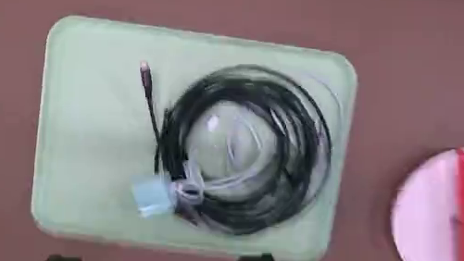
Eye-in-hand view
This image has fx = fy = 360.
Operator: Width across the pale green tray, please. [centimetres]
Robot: 27.2 cm
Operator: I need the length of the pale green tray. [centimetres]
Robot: 38.4 cm
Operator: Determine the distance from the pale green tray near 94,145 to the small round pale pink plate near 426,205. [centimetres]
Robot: 43.1 cm
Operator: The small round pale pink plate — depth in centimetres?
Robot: 45.8 cm
